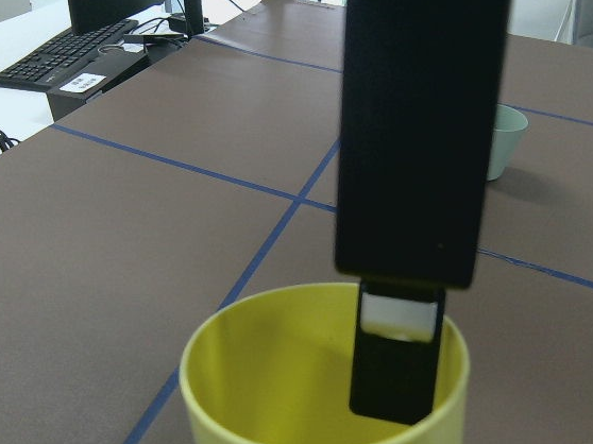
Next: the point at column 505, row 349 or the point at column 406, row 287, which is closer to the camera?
the point at column 406, row 287
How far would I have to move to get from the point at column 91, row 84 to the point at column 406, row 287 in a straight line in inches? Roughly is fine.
36 inches
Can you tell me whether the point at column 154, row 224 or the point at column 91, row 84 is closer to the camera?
the point at column 154, row 224
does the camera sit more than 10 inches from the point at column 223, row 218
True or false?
true
